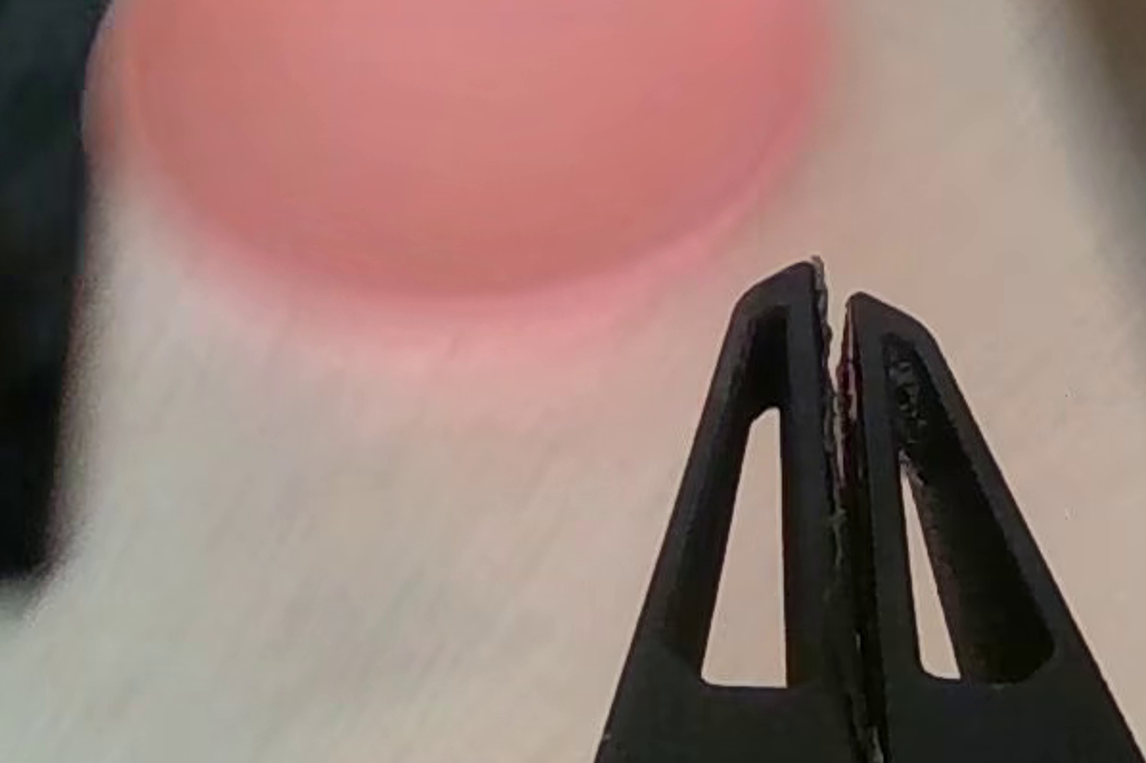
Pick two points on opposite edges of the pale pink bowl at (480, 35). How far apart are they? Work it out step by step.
Actual size ~ 20.7 cm
Endpoints: (98, 53), (826, 20)
Size in pixels = sqrt((826 - 98)**2 + (53 - 20)**2) = 729 px
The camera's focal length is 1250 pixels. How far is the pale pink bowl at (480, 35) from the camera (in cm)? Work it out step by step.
Distance from the camera = focal length * actual size / size in pixels = 1250 * 20.7 / 729 = 35.5 cm
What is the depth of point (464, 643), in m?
0.297
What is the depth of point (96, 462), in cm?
31.8
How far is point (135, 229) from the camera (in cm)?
35.0
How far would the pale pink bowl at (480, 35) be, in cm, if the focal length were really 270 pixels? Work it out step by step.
Distance from the camera = focal length * actual size / size in pixels = 270 * 20.7 / 729 = 7.7 cm
